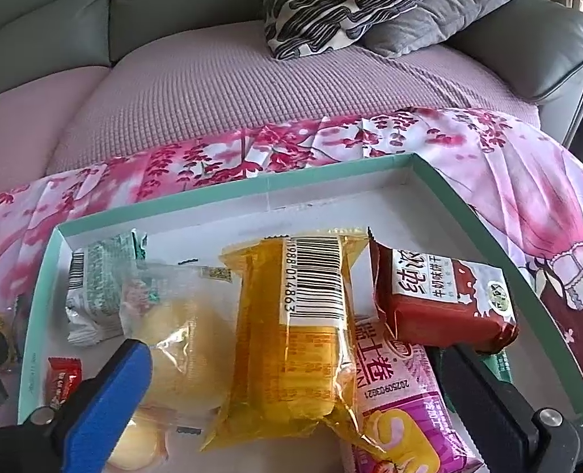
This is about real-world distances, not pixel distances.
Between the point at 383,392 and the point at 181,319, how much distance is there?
94mm

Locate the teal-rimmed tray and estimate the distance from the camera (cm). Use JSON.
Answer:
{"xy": [230, 194], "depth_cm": 25.1}

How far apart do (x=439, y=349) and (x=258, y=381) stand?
0.288 ft

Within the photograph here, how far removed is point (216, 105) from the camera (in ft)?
1.307

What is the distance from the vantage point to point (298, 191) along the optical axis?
0.856ft

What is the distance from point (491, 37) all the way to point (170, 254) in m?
0.632

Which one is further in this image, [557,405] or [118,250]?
[118,250]

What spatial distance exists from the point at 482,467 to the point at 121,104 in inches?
21.79

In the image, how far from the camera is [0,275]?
0.227 metres

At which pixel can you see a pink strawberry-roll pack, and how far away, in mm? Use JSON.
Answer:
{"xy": [405, 440], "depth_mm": 117}

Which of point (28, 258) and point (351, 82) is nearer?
point (28, 258)

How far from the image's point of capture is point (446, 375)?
0.095 metres

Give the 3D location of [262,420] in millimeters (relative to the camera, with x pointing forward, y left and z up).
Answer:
(116, 11, -68)

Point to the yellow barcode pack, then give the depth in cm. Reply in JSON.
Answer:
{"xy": [291, 339], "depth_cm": 12.0}

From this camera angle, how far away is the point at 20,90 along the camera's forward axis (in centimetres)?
61.5

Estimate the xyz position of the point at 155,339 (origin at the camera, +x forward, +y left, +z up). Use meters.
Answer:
(0.142, 0.060, -0.045)

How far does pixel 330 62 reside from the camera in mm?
458

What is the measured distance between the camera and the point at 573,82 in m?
0.443

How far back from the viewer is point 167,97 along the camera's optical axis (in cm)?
42.6

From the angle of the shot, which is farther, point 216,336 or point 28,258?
point 28,258
